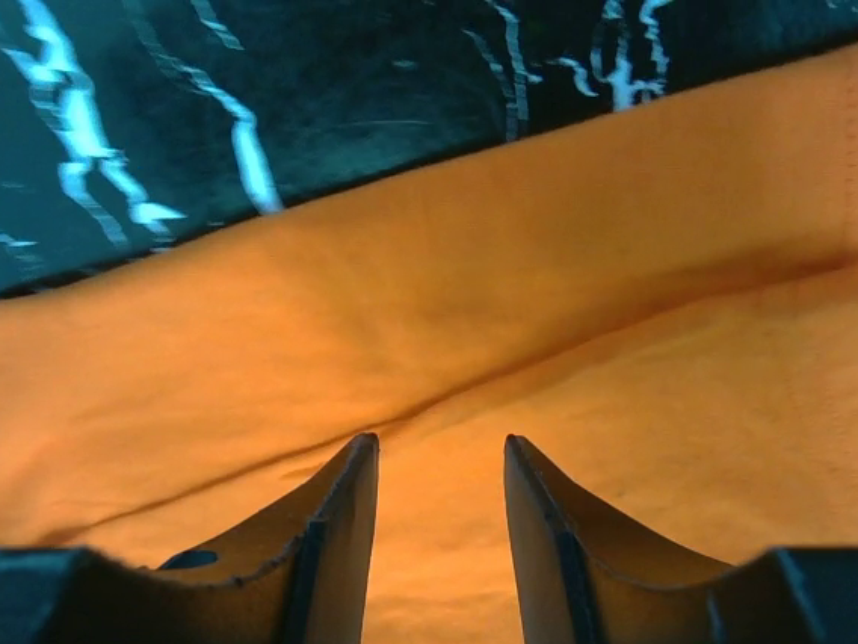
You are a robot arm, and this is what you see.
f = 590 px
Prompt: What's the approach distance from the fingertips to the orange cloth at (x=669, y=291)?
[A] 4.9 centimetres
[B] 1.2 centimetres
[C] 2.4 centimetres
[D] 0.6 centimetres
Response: C

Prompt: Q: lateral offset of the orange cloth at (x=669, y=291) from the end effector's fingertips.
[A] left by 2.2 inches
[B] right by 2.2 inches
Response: B

